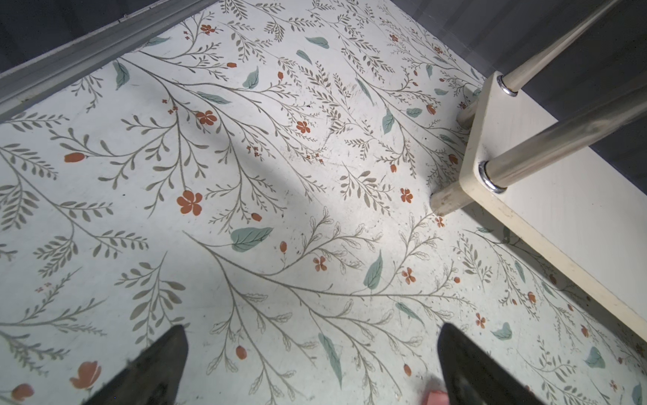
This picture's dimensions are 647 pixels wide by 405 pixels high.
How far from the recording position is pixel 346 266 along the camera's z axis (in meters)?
0.217

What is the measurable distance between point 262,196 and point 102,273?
0.372 feet

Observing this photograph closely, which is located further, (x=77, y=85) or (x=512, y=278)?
(x=512, y=278)

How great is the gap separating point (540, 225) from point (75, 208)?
358 millimetres

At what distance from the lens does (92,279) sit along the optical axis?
0.148 m

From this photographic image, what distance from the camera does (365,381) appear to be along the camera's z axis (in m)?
0.189

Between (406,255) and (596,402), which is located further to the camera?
(596,402)

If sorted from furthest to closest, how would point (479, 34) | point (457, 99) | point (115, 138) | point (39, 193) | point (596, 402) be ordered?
point (479, 34) → point (457, 99) → point (596, 402) → point (115, 138) → point (39, 193)

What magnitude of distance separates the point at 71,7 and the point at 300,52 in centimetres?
22.5

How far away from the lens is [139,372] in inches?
2.75

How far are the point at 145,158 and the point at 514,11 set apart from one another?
559 mm

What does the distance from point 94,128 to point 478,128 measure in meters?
0.336

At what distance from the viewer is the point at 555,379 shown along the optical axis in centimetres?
26.0

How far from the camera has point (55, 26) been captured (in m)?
0.223

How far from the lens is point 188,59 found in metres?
0.230

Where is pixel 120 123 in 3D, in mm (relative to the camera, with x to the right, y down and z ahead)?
(-156, -56, 185)

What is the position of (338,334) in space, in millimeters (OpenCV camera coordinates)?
(11, 92, 194)

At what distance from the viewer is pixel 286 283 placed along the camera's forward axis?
0.630ft

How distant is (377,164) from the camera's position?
27.5 centimetres

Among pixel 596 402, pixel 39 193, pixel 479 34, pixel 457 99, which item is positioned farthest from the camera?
pixel 479 34

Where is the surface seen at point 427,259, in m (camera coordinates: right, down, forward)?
(0.100, 0.051, 0.253)

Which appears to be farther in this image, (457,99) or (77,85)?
(457,99)

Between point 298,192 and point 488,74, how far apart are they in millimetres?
480
